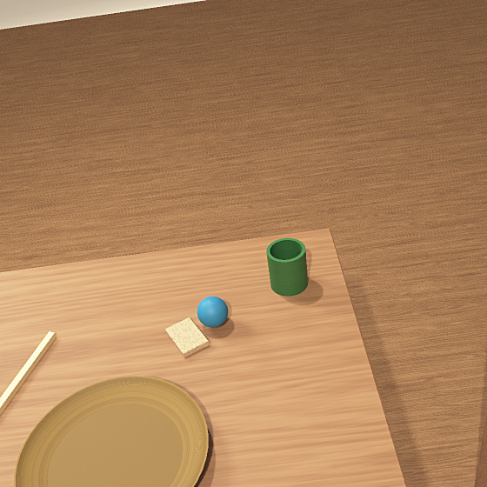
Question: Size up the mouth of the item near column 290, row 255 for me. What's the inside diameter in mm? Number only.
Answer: 45

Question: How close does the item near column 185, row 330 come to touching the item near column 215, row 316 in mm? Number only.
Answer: 8

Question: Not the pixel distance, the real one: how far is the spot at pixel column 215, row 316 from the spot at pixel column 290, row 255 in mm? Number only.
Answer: 154

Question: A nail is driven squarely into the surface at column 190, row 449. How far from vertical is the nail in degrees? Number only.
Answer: 23

